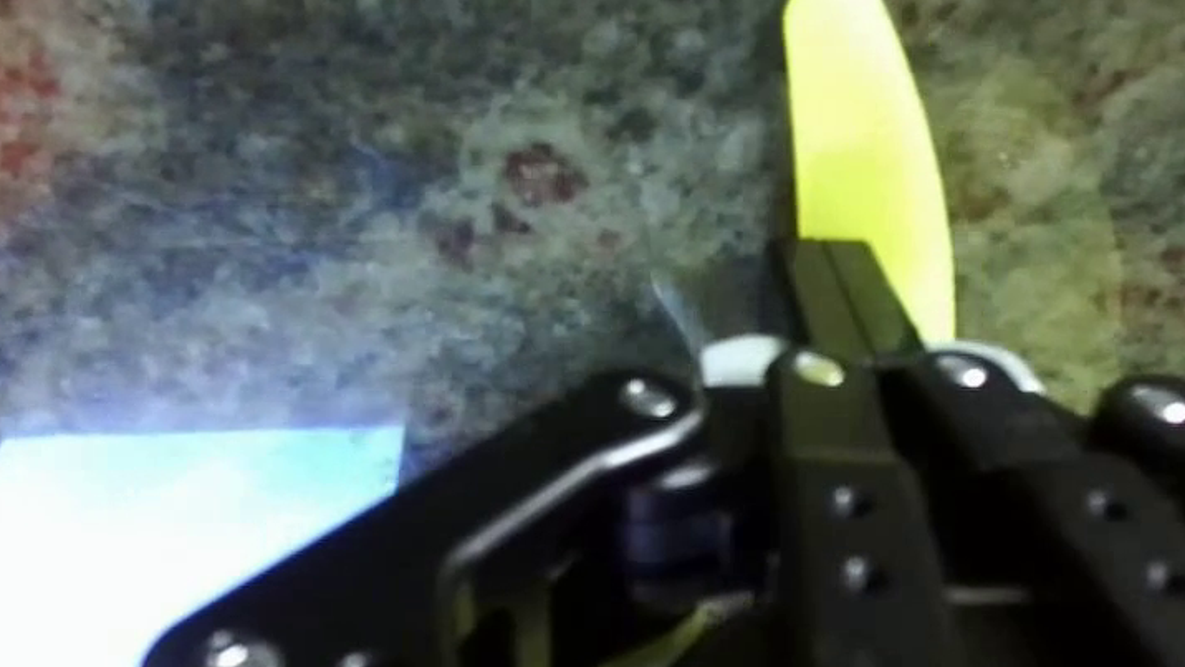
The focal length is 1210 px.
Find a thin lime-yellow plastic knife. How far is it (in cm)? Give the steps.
Location: (868, 181)
Edge pixels: (792, 168), (934, 150)
Size in the image = sqrt((934 - 792)**2 + (168 - 150)**2) = 143 px
Physical size ~ 1.9 cm
Depth = focal length * physical size / size in the image = 1210 * 1.9 / 143 = 16.1 cm
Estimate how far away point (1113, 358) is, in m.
0.183
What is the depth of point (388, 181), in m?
0.164
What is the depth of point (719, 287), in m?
0.174
